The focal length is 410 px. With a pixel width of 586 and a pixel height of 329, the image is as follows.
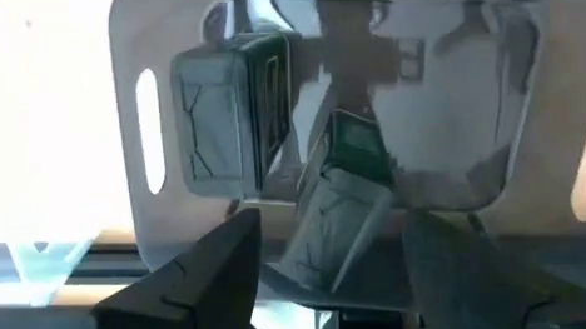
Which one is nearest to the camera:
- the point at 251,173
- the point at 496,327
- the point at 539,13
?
the point at 496,327

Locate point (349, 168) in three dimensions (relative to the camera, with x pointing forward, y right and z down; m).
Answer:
(0.156, 0.022, 0.001)

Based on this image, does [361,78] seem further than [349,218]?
Yes

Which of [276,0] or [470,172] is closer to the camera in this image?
[276,0]

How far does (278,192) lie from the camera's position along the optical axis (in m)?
0.249

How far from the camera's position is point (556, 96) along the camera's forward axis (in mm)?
196

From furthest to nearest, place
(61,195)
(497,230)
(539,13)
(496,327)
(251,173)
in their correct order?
(61,195), (497,230), (539,13), (251,173), (496,327)

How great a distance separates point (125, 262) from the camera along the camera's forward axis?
0.262 metres

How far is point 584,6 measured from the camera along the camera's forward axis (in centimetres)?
16.2

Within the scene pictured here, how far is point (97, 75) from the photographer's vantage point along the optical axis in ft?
0.777

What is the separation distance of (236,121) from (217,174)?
0.023 m

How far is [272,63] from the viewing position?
178mm

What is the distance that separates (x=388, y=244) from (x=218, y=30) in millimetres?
154

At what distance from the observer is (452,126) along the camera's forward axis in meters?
0.226

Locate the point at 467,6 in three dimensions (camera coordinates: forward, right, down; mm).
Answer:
(201, 87, -79)

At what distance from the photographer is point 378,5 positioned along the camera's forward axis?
206 mm

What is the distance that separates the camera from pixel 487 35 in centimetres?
20.7

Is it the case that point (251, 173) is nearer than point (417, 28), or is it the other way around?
point (251, 173)

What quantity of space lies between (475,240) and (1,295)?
0.328 metres

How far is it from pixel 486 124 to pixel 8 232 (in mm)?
323

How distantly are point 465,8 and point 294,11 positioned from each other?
8.6 cm

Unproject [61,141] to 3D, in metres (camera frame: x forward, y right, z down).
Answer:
(0.255, -0.146, -0.014)

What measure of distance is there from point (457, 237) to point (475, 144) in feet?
0.524
